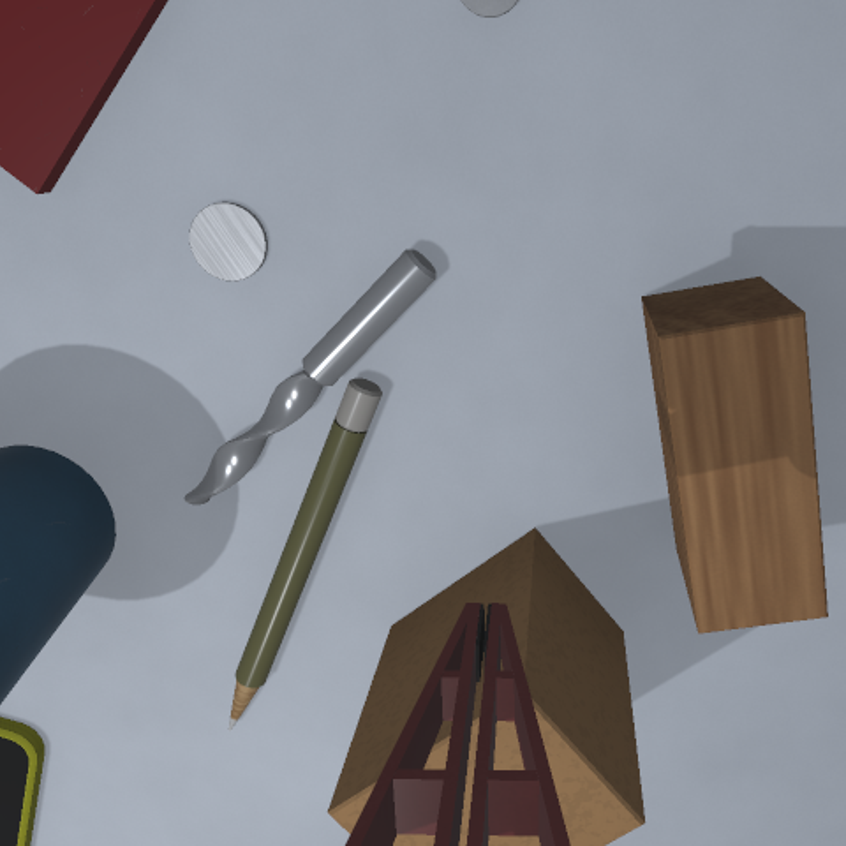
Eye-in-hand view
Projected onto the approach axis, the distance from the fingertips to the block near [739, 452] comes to 51 millimeters.
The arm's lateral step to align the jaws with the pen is 62 millimeters left.
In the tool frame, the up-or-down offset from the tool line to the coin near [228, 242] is 60 millimeters up.
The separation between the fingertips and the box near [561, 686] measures 57 millimeters.
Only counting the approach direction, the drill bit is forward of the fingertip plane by 92 millimeters.
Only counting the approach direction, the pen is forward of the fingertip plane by 94 millimeters.
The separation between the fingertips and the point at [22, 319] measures 184 millimeters.
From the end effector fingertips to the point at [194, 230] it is 150 millimeters.
